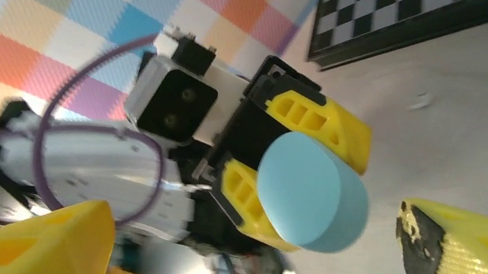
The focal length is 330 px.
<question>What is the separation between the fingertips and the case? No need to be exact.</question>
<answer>5 centimetres</answer>
